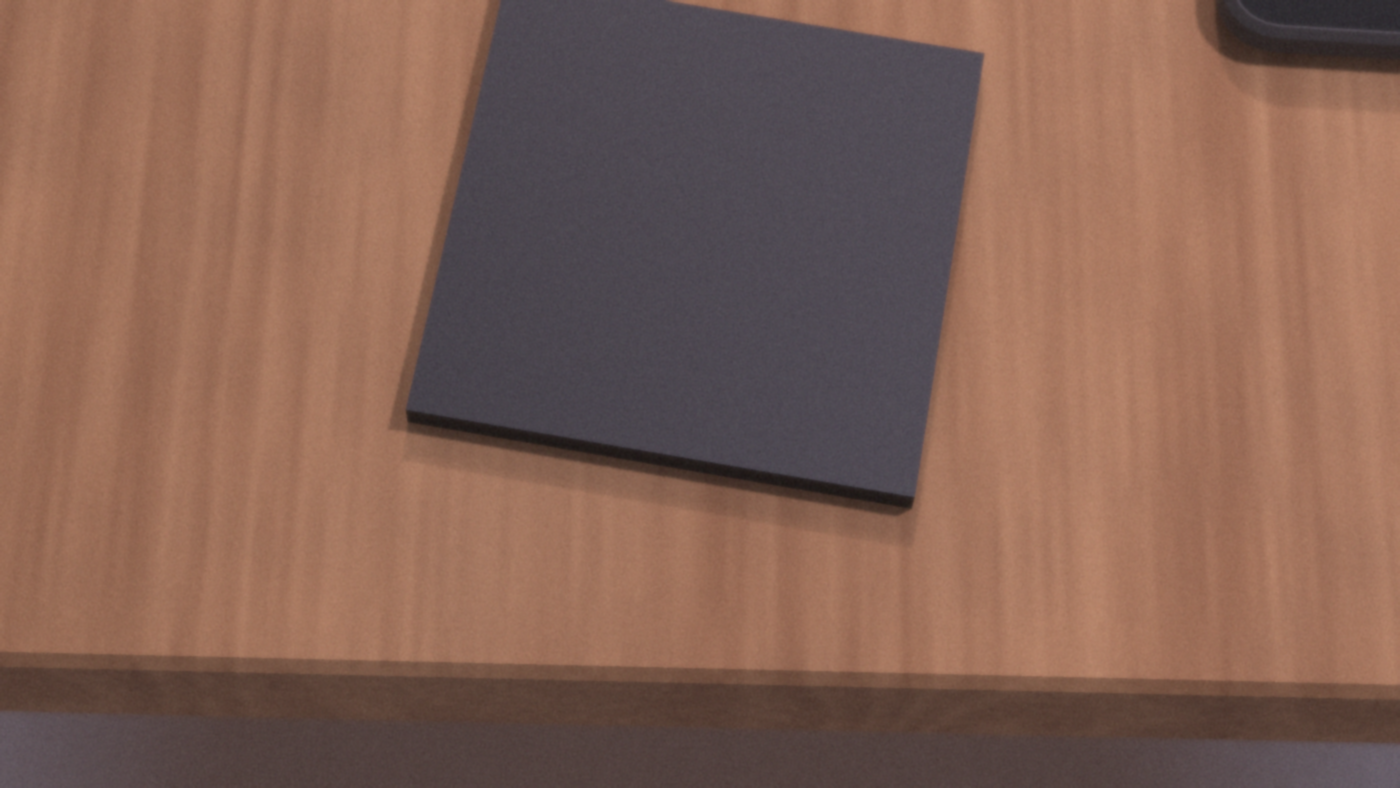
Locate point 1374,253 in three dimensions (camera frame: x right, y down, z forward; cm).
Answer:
(12.0, -2.5, 55.1)

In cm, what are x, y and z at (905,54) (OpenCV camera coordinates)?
(3.7, -6.1, 55.9)

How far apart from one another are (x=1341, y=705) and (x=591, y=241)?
5.97 inches

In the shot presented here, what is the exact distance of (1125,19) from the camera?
0.569 meters

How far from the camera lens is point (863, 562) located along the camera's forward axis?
1.722 feet

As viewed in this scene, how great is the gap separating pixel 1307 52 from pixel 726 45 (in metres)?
0.106

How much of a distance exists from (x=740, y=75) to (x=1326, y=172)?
10.7cm

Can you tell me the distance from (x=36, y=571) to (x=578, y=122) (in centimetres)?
12.3

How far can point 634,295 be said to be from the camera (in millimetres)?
538

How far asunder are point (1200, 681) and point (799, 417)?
8.1cm

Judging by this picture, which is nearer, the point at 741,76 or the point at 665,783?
the point at 741,76

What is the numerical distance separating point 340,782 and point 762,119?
0.891 meters

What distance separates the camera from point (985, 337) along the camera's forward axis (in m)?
0.542

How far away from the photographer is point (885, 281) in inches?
21.26

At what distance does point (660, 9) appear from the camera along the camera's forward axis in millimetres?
561

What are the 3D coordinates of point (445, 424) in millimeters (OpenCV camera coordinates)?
(-44, 5, 531)

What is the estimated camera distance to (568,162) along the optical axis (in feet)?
1.797

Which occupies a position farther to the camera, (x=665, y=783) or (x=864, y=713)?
(x=665, y=783)

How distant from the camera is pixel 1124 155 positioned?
55.8cm

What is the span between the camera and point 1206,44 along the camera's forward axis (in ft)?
1.863
